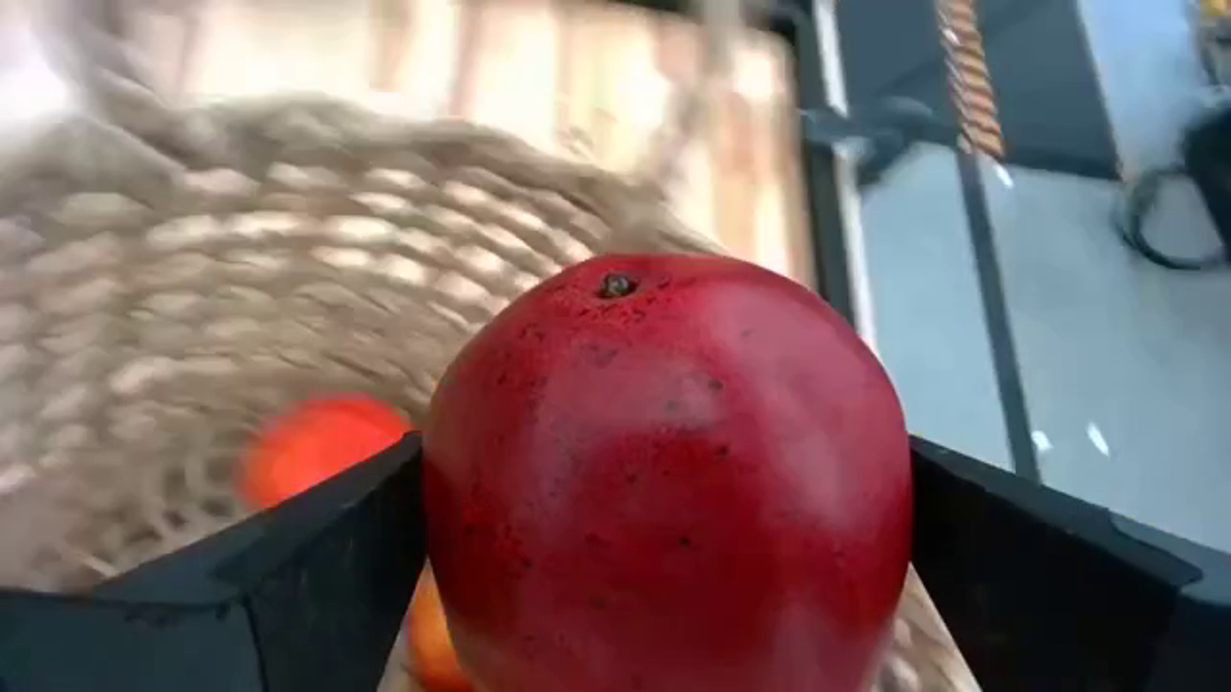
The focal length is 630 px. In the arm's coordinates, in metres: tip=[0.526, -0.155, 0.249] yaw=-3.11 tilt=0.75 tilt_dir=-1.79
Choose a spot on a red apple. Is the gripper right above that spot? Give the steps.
Red apple: at (662, 462)
Spot straight below the gripper: (670, 454)
Offset right in the picture: about -0.012 m
Offset up in the picture: about -0.008 m
Picture right, in the arm's axes = (cos(yaw), sin(yaw)) = (cos(-3.11), sin(-3.11)) = (-1.000, -0.032)
Picture up, in the arm's axes = (-sin(yaw), cos(yaw)) = (0.032, -1.000)
Move = offset right * picture right + offset up * picture up = -0.012 * (-1.000, -0.032) + (-0.008) * (0.032, -1.000) = (0.012, 0.008) m
Target = tip + move = (0.526, -0.155) + (0.012, 0.008) = (0.538, -0.147) m
Distance to move = sqrt(0.012^2 + 0.008^2) = 0.014 m
Lined up (within 0.02 m)? 0.014 < 0.02, so yes
